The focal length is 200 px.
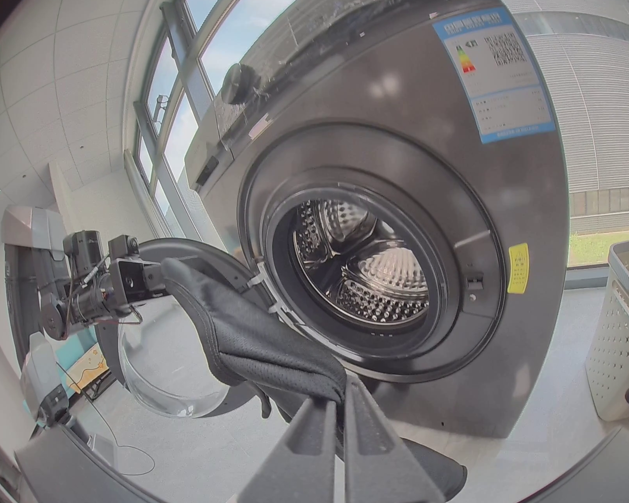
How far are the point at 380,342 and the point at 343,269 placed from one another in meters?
0.35

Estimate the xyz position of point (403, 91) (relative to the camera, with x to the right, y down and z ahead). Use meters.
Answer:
(0.073, -0.142, 0.143)

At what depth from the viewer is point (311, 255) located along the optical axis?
67.7 centimetres

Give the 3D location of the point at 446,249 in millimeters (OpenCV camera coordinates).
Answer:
(142, -5, 193)

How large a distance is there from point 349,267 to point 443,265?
1.612 feet

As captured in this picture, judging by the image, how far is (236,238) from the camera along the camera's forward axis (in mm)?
436

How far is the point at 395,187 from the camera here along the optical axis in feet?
0.66

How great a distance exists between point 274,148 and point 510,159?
266mm

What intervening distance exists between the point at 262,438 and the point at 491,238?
2.827 ft

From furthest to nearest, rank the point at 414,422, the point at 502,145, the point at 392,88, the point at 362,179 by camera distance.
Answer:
the point at 414,422 > the point at 362,179 > the point at 392,88 > the point at 502,145

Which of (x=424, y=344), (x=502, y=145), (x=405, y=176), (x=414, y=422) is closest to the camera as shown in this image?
(x=502, y=145)

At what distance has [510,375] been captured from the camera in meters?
0.18

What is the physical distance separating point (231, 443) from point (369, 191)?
3.097 feet

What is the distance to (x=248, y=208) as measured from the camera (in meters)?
0.36

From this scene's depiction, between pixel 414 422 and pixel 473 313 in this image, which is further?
pixel 414 422

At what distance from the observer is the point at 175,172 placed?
218.5cm

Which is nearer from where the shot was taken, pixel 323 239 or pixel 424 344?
pixel 424 344

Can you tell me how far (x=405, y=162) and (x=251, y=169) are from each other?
228mm

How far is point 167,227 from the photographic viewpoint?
3.15 meters

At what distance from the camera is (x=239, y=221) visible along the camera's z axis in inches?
15.58

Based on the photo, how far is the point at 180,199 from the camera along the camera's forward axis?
2413mm

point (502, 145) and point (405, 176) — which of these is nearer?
point (502, 145)

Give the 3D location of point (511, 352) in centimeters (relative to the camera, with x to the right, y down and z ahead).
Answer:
(25.3, 12.8, 17.1)
